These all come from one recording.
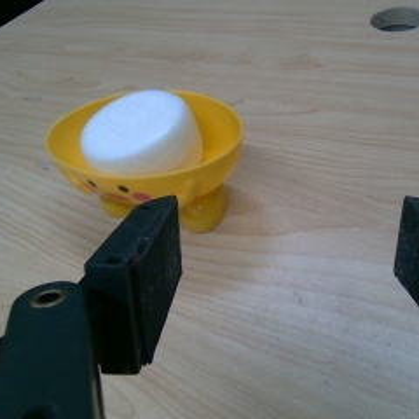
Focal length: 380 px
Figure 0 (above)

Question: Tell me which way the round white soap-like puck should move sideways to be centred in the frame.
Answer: Right.

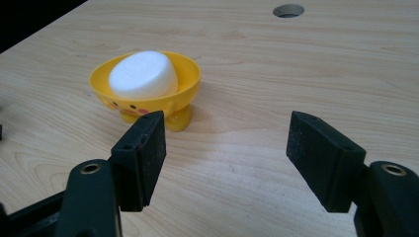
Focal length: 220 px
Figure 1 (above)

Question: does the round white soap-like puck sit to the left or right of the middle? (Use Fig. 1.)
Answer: Left.

